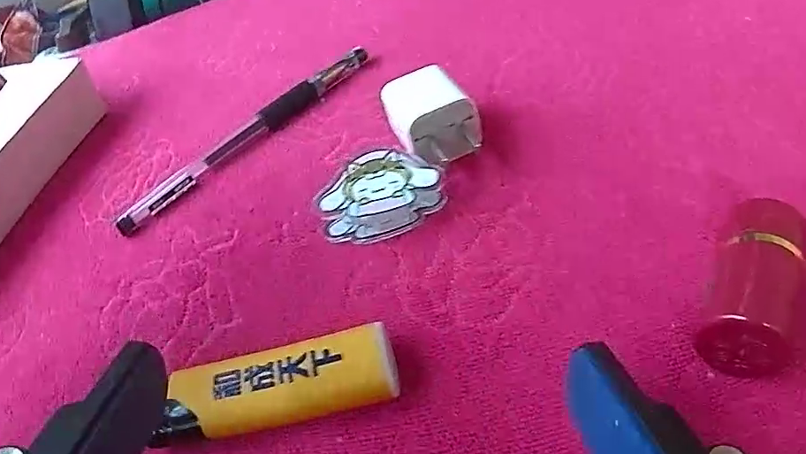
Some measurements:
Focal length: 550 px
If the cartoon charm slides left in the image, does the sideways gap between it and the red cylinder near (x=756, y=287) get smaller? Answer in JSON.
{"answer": "no"}
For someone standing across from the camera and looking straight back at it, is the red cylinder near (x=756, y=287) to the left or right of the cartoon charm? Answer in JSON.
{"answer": "left"}
